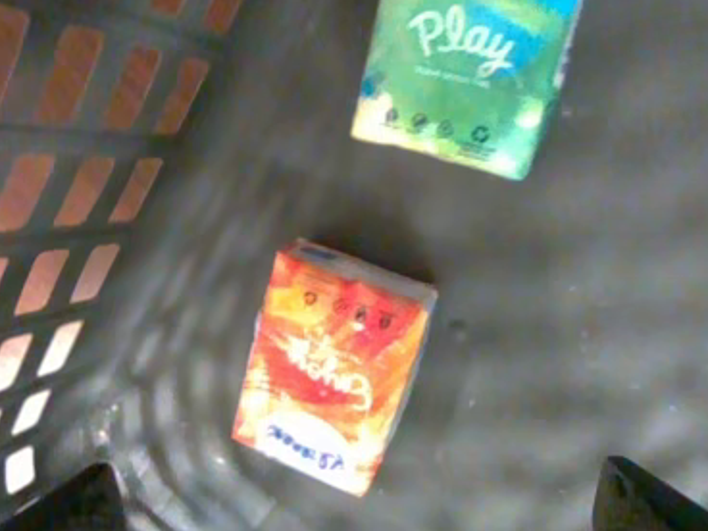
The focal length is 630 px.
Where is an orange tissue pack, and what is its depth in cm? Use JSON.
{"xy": [343, 324], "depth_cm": 19.7}
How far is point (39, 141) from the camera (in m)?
0.16
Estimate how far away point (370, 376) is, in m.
0.20
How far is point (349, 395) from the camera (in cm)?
20.1
